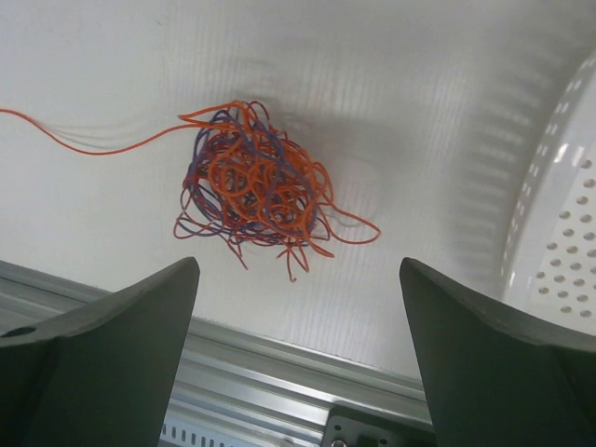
In which direction and by how much should the end effector translate sideways to align with the perforated white basket @ column 568, row 284? (in centimeters) Answer in JSON. Use signs: + is left. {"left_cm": -17.9}
How much more must the gripper move forward for its fingers to be level with the perforated white basket @ column 568, row 284? (in centimeters) Answer in JSON. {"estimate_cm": 4.1}
